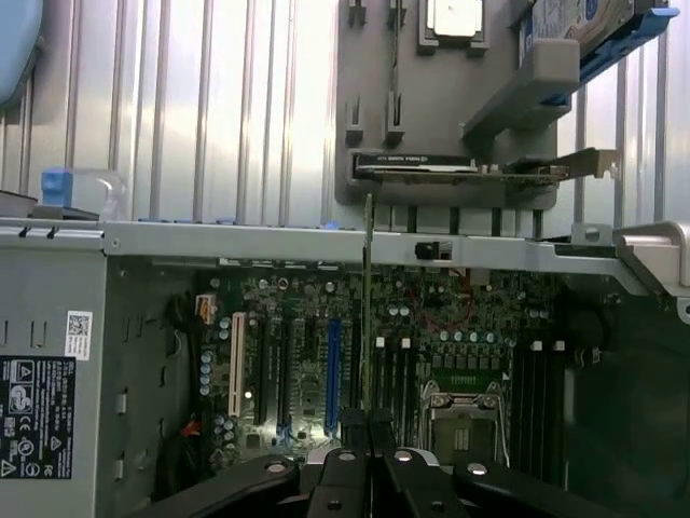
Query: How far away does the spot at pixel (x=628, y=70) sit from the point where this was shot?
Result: Approx. 40.9 cm
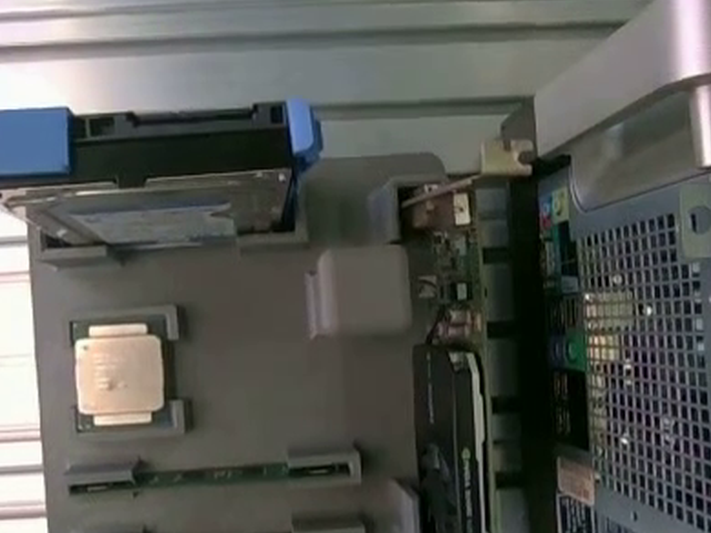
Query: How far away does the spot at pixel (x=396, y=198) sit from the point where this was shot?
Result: Approx. 34.5 cm
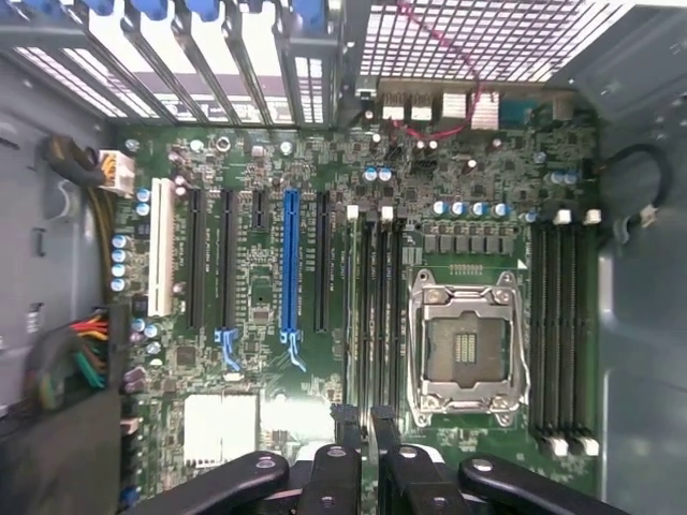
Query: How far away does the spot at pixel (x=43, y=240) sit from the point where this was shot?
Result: Approx. 21.9 cm
